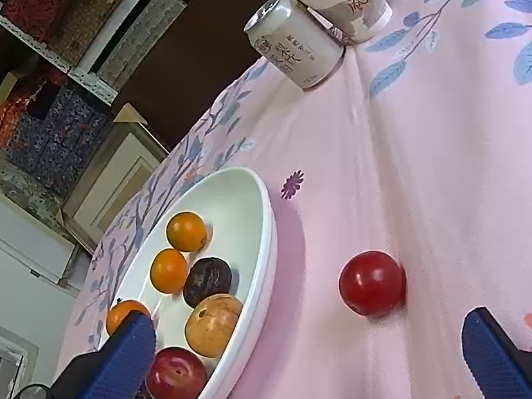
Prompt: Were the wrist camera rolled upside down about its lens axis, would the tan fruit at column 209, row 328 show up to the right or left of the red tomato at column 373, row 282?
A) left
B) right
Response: B

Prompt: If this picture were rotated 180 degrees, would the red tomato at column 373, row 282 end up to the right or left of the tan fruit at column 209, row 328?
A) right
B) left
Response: B

